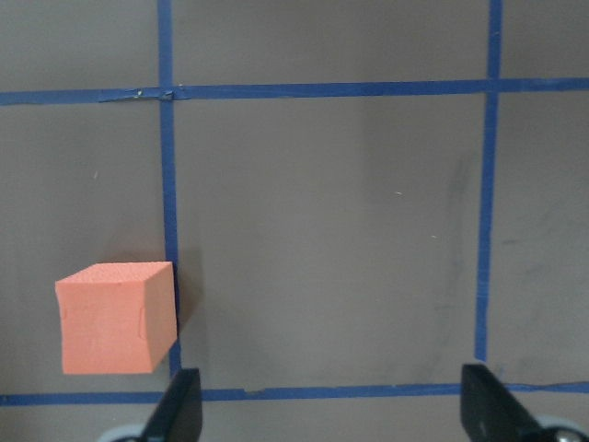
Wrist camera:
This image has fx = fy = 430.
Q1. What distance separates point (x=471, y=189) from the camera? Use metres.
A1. about 0.325 metres

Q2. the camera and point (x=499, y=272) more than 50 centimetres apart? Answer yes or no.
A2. no

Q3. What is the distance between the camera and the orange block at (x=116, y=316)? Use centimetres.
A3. about 27.4 centimetres

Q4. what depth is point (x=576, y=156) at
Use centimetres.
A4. about 32.2 centimetres

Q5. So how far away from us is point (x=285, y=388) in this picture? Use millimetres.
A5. about 342 millimetres

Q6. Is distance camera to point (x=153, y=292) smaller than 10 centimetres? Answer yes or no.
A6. no

